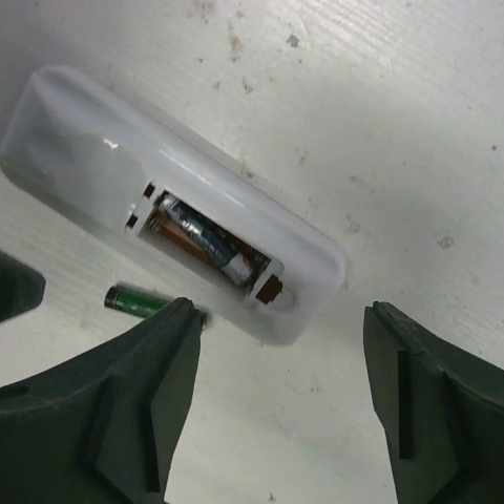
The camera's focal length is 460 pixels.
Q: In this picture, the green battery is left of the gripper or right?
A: left
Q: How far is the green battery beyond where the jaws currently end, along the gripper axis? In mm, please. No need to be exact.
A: 25
